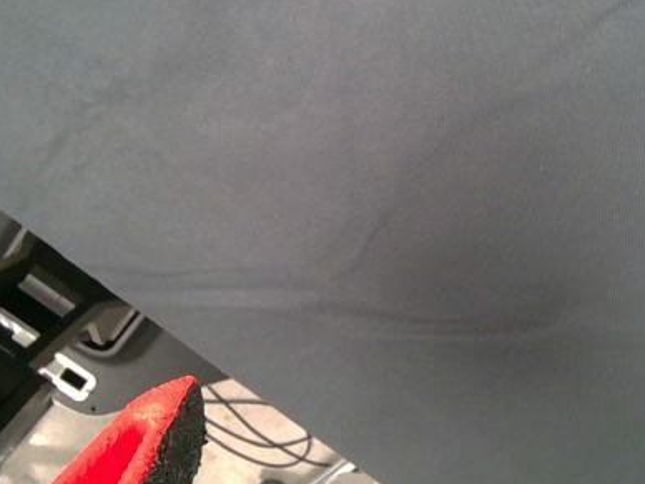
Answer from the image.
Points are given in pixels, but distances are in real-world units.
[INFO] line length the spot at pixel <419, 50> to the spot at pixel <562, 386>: 14.8 centimeters.
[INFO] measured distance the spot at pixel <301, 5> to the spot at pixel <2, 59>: 11.3 centimeters.
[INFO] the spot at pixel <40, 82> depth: 24.4 centimeters.
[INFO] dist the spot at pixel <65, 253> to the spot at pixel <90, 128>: 5.5 centimeters.
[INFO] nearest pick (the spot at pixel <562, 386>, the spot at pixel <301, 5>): The spot at pixel <301, 5>.
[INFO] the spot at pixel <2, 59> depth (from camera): 24.3 centimeters.
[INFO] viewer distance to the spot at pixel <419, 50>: 22.0 centimeters.
